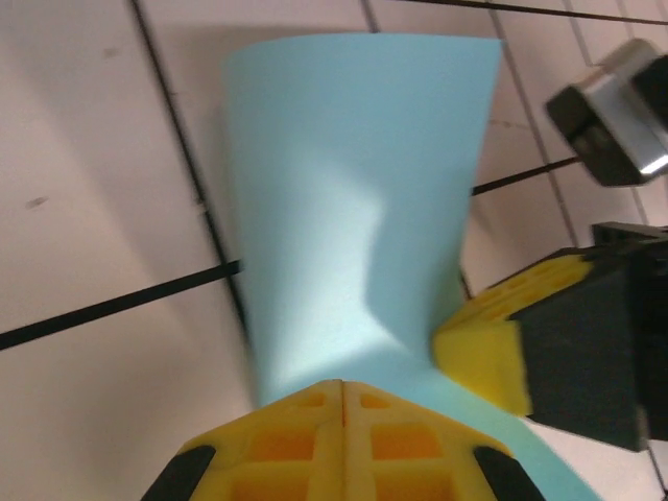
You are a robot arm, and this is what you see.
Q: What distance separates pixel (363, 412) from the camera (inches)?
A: 3.0 inches.
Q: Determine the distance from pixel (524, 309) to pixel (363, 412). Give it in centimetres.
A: Straight line: 8.3 centimetres.
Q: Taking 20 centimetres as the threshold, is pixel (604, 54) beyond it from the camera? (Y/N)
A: Y.
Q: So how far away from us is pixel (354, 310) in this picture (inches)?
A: It's roughly 5.6 inches from the lens.
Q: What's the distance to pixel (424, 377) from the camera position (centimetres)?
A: Around 15.9 centimetres.
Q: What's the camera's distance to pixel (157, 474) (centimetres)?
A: The camera is 10.7 centimetres from pixel (157, 474).
